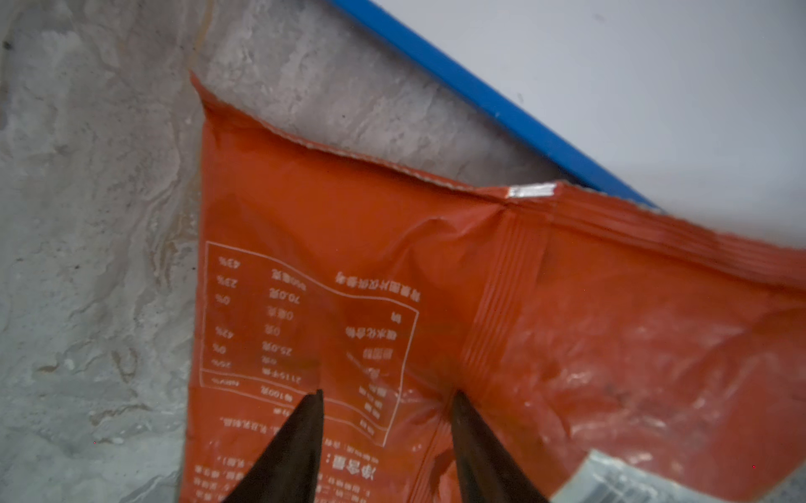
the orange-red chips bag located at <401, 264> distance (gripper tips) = 1.8 inches
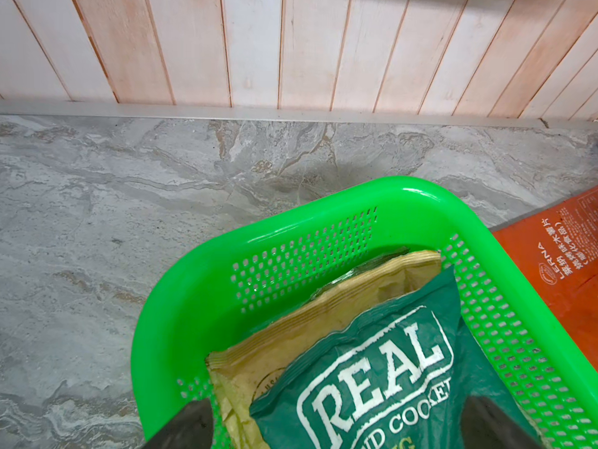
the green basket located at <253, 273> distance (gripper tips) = 5.8 inches
